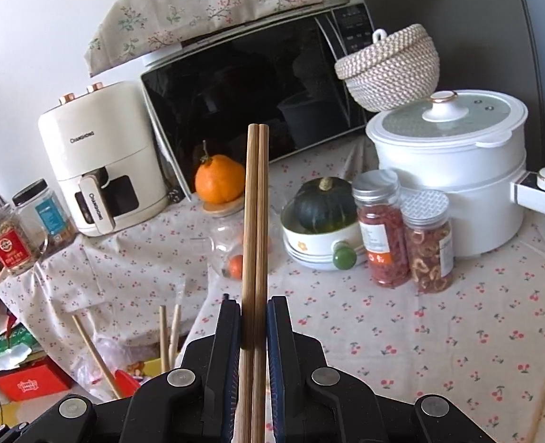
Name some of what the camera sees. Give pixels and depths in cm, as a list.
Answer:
- squash [321,226]: 50.9 cm
- white pot [448,179]: 37.8 cm

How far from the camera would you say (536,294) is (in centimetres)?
33.5

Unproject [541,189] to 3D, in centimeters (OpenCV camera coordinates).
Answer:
(32.7, -3.6, 33.1)

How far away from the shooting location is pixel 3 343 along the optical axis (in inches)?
27.26

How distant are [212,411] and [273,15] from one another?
643mm

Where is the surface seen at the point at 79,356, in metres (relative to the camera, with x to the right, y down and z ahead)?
(-0.486, 0.347, 0.748)

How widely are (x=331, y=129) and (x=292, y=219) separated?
24.2cm

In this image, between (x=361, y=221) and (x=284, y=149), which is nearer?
(x=361, y=221)

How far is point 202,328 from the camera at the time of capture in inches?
19.54

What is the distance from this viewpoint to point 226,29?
554 millimetres

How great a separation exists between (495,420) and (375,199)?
0.918 feet

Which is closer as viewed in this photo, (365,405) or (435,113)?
(365,405)

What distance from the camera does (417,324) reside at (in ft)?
1.256

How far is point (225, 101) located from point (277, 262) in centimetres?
30.0

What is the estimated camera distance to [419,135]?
400 mm

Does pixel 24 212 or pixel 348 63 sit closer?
pixel 348 63

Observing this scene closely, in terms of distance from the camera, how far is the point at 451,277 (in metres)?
0.414

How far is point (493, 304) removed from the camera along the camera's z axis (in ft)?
1.171
